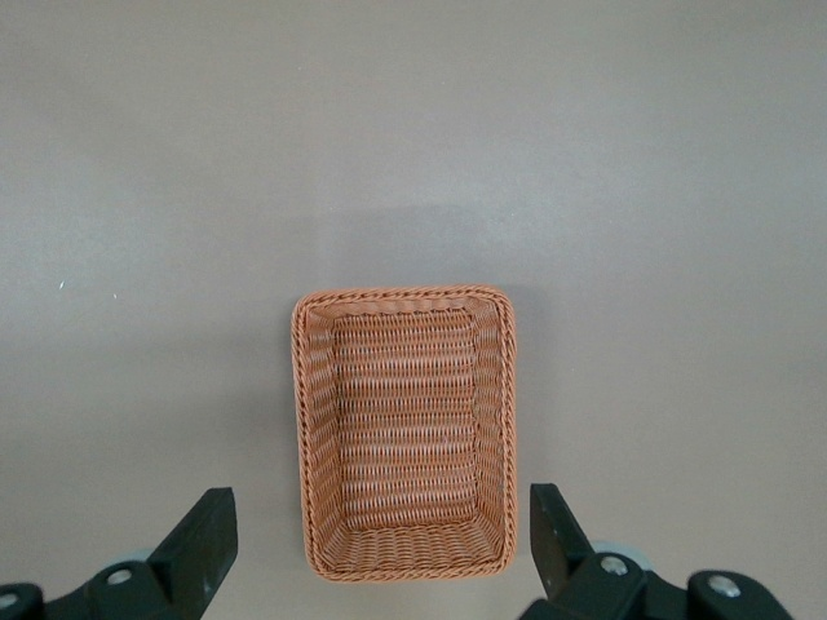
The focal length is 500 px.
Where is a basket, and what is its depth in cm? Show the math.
Location: (403, 371)
Edges: (401, 289), (411, 579)
Apparent span = √((411 − 401)² + (579 − 289)²) = 290 px
True span ≈ 33.3 cm
Distance = focal length × true span ÷ apparent span = 500 × 33.3 ÷ 290 = 57.4 cm
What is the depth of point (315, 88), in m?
0.571
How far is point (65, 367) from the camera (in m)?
0.600
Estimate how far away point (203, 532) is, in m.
0.126
